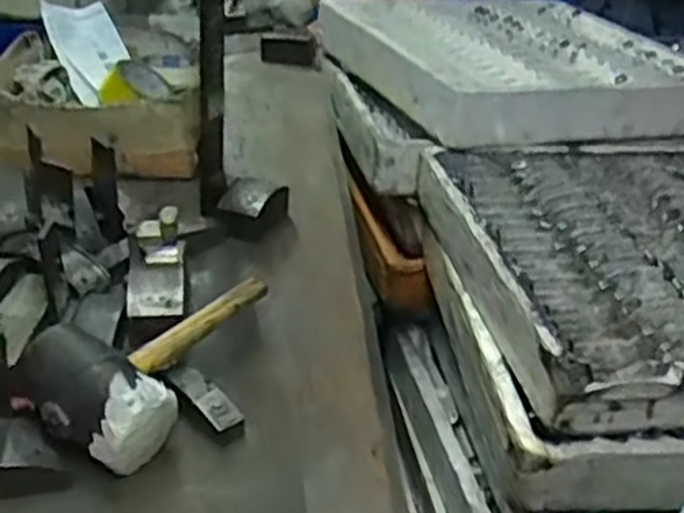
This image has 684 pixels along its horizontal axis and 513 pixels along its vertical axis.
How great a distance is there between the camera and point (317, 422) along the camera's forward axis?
2.409 ft

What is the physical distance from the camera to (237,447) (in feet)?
2.286

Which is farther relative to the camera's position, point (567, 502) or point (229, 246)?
point (229, 246)

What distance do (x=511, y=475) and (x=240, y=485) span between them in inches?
12.94

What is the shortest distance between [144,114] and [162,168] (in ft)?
0.273

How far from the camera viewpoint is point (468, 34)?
161.9 centimetres

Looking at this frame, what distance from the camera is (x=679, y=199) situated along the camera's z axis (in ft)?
4.090

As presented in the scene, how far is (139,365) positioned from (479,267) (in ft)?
1.545

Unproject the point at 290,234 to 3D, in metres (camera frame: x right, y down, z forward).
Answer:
(-0.061, -0.026, 1.025)

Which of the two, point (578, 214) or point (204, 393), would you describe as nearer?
point (204, 393)

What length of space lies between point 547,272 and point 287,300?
0.345 m

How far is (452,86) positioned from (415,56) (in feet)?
0.624

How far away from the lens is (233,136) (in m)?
1.338

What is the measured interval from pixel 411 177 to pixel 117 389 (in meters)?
0.779

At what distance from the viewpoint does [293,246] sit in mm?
1002

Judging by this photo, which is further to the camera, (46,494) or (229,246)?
(229,246)

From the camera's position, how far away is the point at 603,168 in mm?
1365

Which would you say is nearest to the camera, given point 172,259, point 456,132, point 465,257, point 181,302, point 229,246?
point 181,302

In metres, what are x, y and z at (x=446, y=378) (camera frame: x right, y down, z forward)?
(0.171, 0.200, 1.413)

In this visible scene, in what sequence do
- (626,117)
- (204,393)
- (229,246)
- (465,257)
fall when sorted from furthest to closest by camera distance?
(626,117)
(465,257)
(229,246)
(204,393)

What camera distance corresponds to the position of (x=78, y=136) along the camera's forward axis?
1.047 metres

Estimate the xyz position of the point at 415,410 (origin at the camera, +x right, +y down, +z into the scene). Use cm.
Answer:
(11.5, 24.1, 135.8)

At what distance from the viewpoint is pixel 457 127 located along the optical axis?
1266 mm
